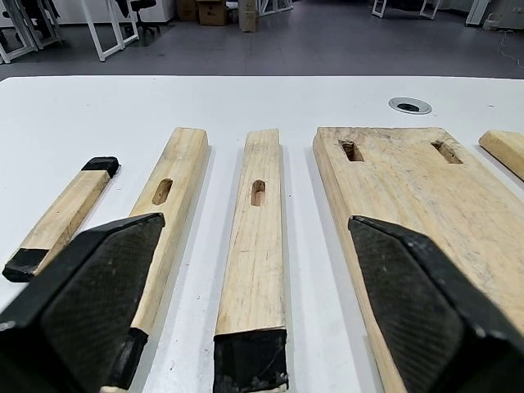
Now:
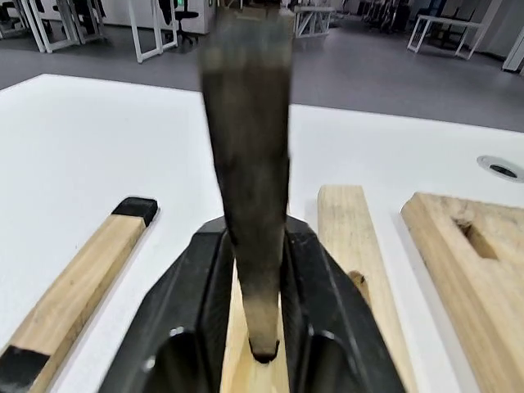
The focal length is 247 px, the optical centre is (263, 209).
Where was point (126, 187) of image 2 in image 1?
[92, 155]
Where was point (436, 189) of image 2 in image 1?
[347, 128]
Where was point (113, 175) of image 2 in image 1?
[81, 148]
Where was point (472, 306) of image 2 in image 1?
[336, 189]
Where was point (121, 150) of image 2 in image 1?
[85, 129]
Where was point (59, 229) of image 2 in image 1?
[44, 188]
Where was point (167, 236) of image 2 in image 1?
[127, 182]
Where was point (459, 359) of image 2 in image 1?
[330, 224]
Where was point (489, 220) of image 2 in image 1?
[367, 138]
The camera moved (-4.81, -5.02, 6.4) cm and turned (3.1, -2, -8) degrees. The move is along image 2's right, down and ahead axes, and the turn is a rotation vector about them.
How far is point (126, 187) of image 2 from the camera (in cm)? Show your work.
In image 1: (92, 155)
Lens distortion: small
Without the rotation = (92, 155) rotated by (-3.1, 2, 8) degrees = (114, 148)
Shift in y = 148 - 187 = -39 px
Pixels from centre = 148 - 209 = -61 px
Depth = (focal length * move down - pixels from centre * move ahead) / shift = (247 * (-5.02) - (-61) * 6.4) / (-39) = (-1239.94 - (-390.4)) / (-39) = -849.54 / (-39) = 21.8 cm
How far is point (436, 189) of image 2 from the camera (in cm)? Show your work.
In image 1: (347, 128)
Lens distortion: small
Without the rotation = (347, 128) rotated by (-3.1, 2, 8) degrees = (365, 155)
Shift in x = 365 - 436 = -71 px
Pixels from centre = 365 - 263 = 102 px
Depth = (focal length * move right - pixels from centre * move ahead) / shift = (247 * (-4.81) - 102 * 6.4) / (-71) = (-1188.07 - 652.8) / (-71) = -1840.87 / (-71) = 25.9 cm
